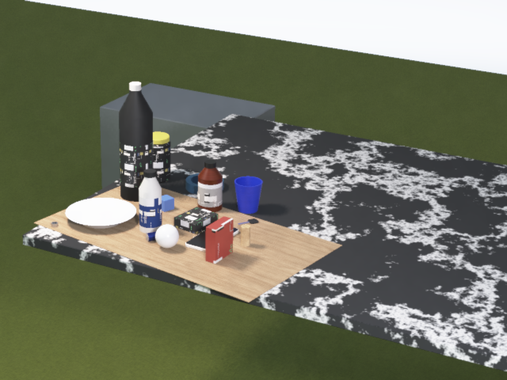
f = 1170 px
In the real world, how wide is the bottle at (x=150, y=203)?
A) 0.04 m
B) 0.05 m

B)

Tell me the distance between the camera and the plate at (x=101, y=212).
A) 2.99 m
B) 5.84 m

A)

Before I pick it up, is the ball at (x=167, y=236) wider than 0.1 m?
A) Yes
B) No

B)

